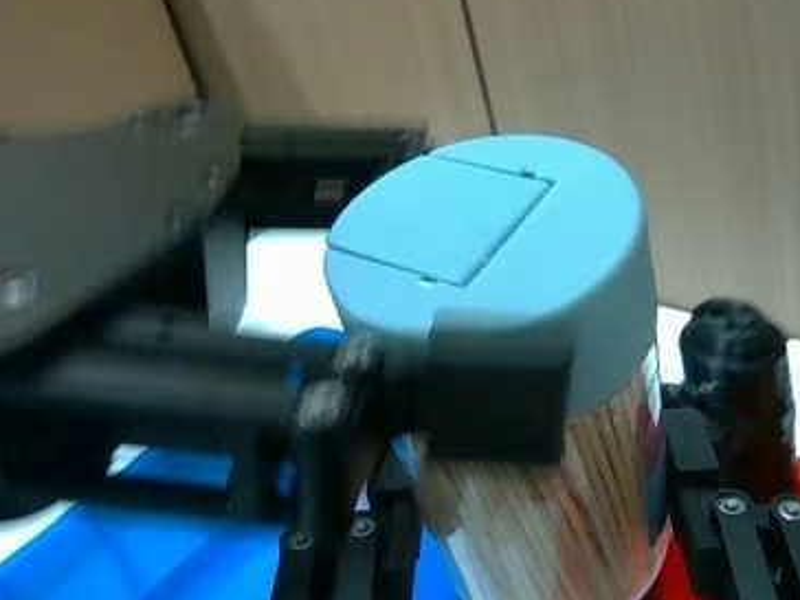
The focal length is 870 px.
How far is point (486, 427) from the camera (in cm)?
10.8
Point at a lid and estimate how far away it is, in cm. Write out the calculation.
Position in the image: (517, 234)
Edges: (349, 209), (655, 303)
Span in the image = √((655 − 349)² + (303 − 209)²) = 320 px
Physical span ≈ 4.7 cm
Depth = focal length × physical span / span in the image = 870 × 4.7 / 320 = 12.8 cm
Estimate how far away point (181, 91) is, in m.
0.869
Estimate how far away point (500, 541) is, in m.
0.131
